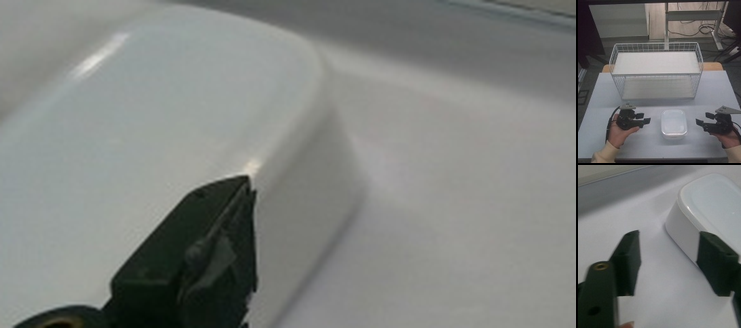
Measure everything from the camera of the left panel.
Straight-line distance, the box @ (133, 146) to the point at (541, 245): 14 centimetres.
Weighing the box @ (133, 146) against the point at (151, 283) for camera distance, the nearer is the point at (151, 283).
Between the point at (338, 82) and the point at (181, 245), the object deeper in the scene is the point at (338, 82).
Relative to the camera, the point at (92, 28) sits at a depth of 38 centimetres.
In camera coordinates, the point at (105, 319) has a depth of 7 centimetres.
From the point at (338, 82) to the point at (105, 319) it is 21 centimetres.
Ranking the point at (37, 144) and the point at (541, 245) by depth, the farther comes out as the point at (37, 144).
